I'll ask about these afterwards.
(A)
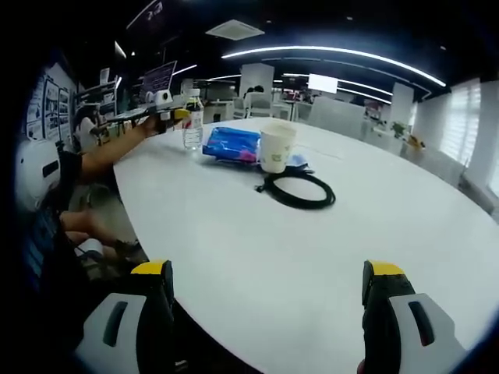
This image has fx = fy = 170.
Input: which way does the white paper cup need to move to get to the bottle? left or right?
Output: Left.
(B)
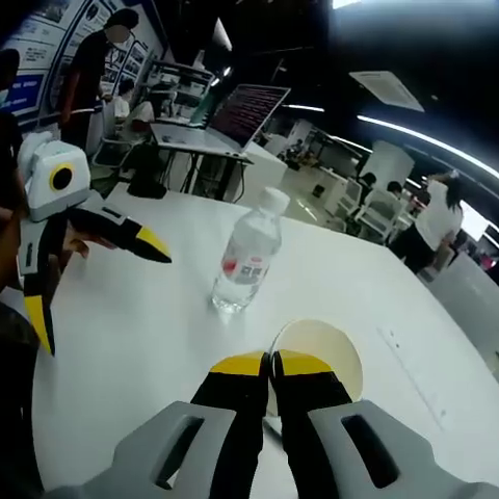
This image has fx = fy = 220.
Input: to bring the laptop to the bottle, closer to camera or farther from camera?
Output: Closer.
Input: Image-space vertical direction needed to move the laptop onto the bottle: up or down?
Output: Down.
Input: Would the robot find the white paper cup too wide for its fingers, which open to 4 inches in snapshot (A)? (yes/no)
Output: No.
